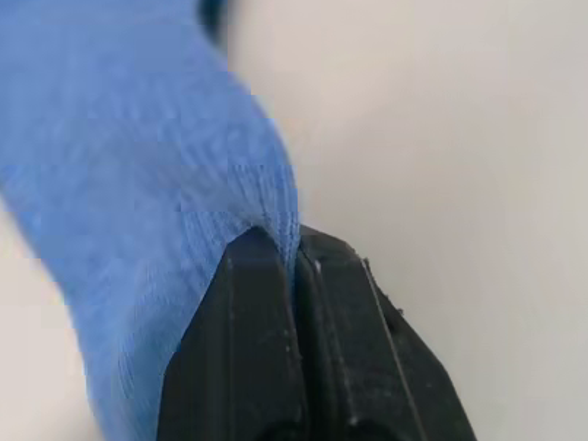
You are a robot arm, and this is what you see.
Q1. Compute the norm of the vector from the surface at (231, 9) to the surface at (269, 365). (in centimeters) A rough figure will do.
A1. Close to 17 centimeters.

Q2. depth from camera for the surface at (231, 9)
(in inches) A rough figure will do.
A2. It's roughly 8 inches from the lens.

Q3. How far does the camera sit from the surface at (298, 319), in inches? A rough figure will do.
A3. It's 3 inches away.

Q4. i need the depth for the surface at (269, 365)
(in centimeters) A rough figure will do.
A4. 6 centimeters.

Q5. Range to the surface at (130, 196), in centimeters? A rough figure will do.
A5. Approximately 12 centimeters.

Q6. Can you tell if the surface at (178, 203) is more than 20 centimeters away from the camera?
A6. no

